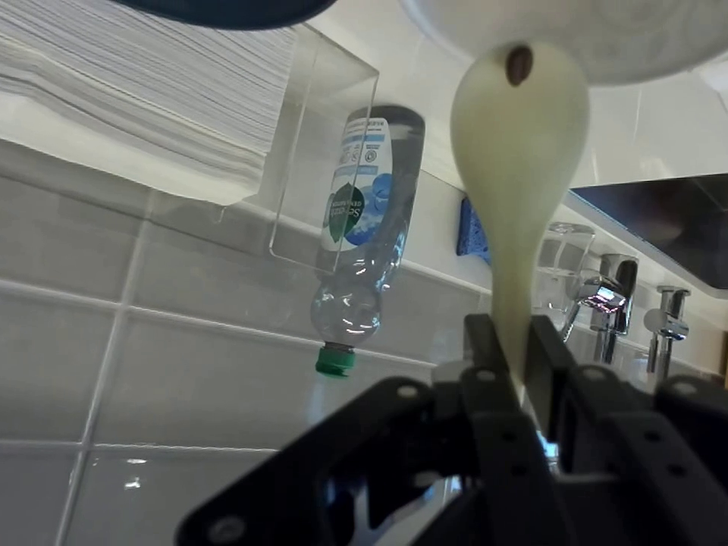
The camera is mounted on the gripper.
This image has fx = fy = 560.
How far does the camera sit from the point at (76, 389)? (Unit: cm) Digits only. 42.4
Ranking the point at (669, 461) and the point at (547, 183) by distance from the camera, which comes out farther? point at (547, 183)
For this image, is the camera closer to the point at (368, 167) or not, when compared with the point at (447, 327)? Return a boolean. true
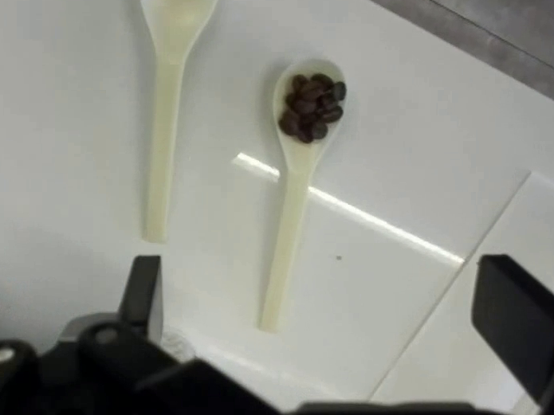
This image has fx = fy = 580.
How far does the camera sit from the point at (293, 234)? (Unit: cm) Digits only. 31.0
Ranking the point at (385, 284) and the point at (73, 150) by distance from the camera, which comes out farther? point at (385, 284)
